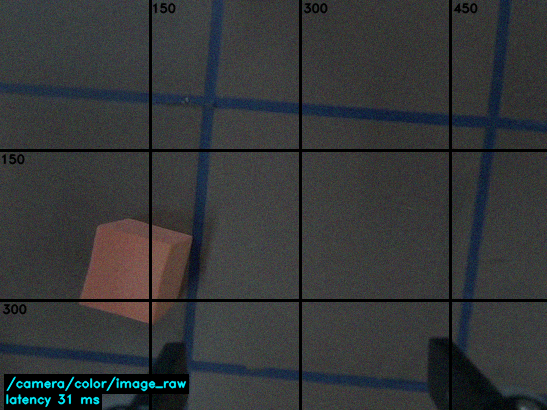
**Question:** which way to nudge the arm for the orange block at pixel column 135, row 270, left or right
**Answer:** I'm going with left.

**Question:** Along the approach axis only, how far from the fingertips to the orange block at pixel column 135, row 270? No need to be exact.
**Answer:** Something like 132 millimeters.

